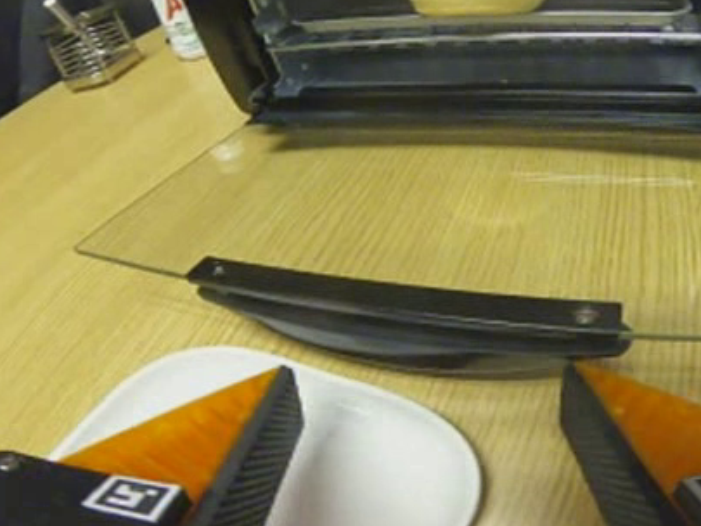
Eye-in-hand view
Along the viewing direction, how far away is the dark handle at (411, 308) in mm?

roughly 167mm

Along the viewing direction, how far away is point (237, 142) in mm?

roughly 328mm

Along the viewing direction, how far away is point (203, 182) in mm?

roughly 306mm

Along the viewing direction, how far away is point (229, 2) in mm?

roughly 275mm

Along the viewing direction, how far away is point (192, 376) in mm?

roughly 198mm

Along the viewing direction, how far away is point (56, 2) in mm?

roughly 352mm

